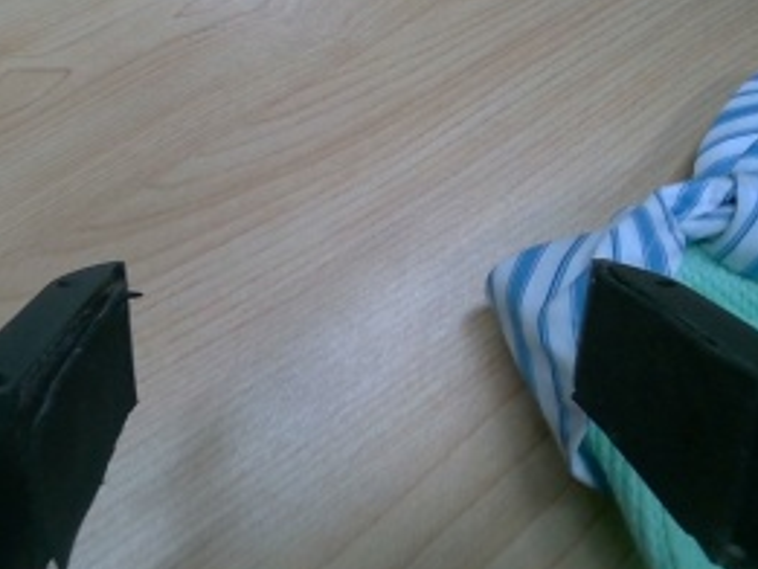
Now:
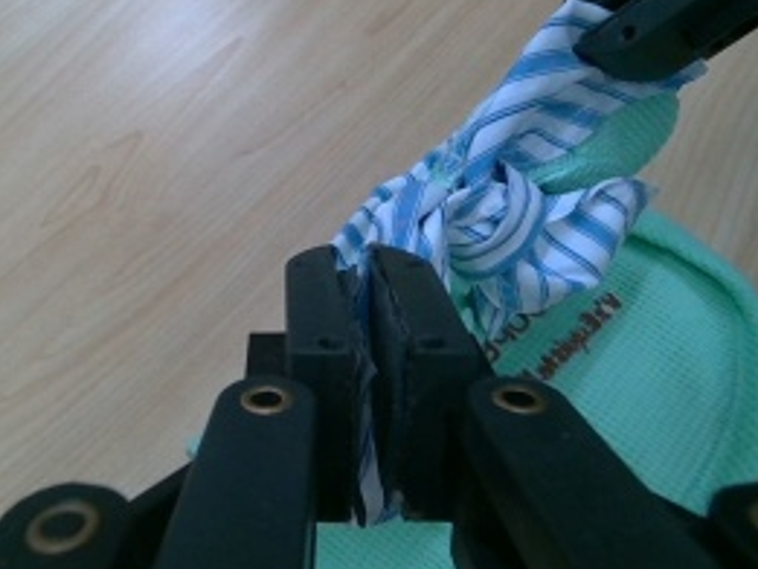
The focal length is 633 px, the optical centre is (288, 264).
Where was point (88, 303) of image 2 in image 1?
[229, 131]
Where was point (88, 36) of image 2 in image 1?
out of view
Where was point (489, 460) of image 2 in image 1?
on the gripper
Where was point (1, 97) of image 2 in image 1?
out of view
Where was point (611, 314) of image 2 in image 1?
out of view
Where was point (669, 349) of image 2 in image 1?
out of view
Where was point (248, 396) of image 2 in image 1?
on the gripper
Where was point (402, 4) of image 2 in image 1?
out of view
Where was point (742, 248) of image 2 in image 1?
out of view
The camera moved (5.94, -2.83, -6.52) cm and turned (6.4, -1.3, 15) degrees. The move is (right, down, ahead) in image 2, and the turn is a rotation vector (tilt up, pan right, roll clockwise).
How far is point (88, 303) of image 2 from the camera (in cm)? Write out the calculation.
In image 1: (229, 131)
Lens distortion: small
Corrected for the turn = (229, 131) rotated by (-6.4, 1.3, -15) degrees = (221, 220)
Parallax in x = 221 − 88 = 133 px
Pixels from centre = 221 − 288 = -67 px
Depth = (focal length × move right − pixels from centre × move ahead) ÷ parallax = (633 × 5.94 − (-67) × (-6.52)) ÷ 133 = (3760.02 − 436.84) ÷ 133 = 3323.18 ÷ 133 = 25.0 cm
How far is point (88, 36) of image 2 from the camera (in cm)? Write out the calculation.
In image 1: out of view, so can't triangulate
Depth by eye ≈ 33.0 cm
